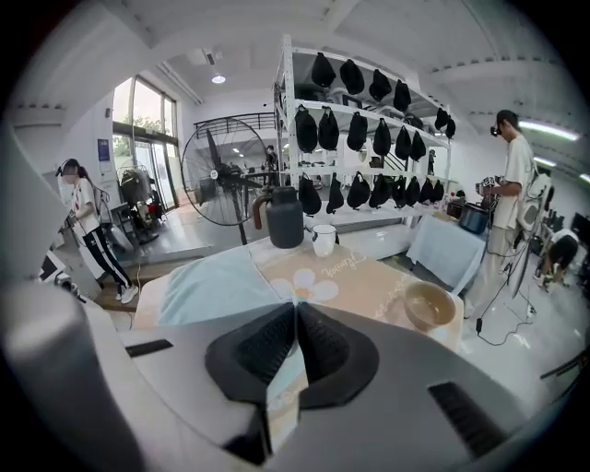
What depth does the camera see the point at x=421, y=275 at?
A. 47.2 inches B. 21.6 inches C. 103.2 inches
A. 47.2 inches
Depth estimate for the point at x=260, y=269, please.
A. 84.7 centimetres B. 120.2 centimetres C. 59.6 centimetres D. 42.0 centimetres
D. 42.0 centimetres
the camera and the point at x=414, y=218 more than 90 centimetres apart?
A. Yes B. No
A. Yes
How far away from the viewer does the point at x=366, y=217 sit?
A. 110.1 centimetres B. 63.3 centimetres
A. 110.1 centimetres
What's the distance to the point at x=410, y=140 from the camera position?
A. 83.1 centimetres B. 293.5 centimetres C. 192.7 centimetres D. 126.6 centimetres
A. 83.1 centimetres
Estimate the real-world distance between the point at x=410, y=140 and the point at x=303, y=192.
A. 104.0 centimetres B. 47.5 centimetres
A. 104.0 centimetres
